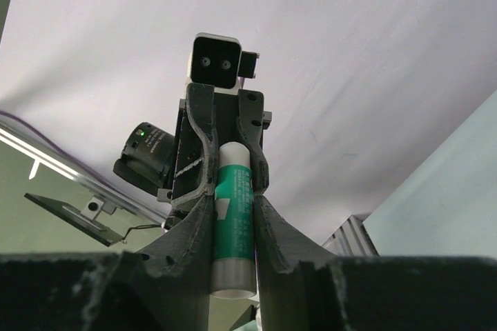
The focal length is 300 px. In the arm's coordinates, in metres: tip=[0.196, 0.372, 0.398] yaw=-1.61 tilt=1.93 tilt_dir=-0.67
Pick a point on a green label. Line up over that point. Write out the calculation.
Green label: at (233, 193)
Spot straight below the gripper: (233, 200)
Offset right in the image ≈ 0.007 m
Offset up in the image ≈ -0.015 m (measured parallel to the ground, though from here the point appears above the landing spot)
Image right, in the arm's axes = (cos(yaw), sin(yaw)) = (cos(-1.61), sin(-1.61)) = (-0.039, -0.999)
Image up, in the arm's axes = (-sin(yaw), cos(yaw)) = (0.999, -0.039)
Move = offset right × image right + offset up × image up = 0.007 × (-0.039, -0.999) + (-0.015) × (0.999, -0.039) = (-0.015, -0.006) m
Goal = tip + move = (0.196, 0.372) + (-0.015, -0.006) = (0.181, 0.366) m
Distance to move = √((-0.015)² + (-0.006)²) = 0.016 m
Lined up to begin with (within 0.02 m)? 0.016 < 0.02, so yes
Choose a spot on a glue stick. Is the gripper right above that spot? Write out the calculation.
Glue stick: at (233, 285)
Spot straight below the gripper: (233, 200)
Offset right in the image ≈ -0.016 m
Offset up in the image ≈ -0.046 m
Image right, in the arm's axes = (cos(yaw), sin(yaw)) = (cos(-1.61), sin(-1.61)) = (-0.039, -0.999)
Image up, in the arm's axes = (-sin(yaw), cos(yaw)) = (0.999, -0.039)
Move = offset right × image right + offset up × image up = -0.016 × (-0.039, -0.999) + (-0.046) × (0.999, -0.039) = (-0.045, 0.018) m
Goal = tip + move = (0.196, 0.372) + (-0.045, 0.018) = (0.151, 0.390) m
Distance to move = √((-0.045)² + 0.018²) = 0.048 m
Lined up (within 0.02 m)? 0.048 ≥ 0.02, so no
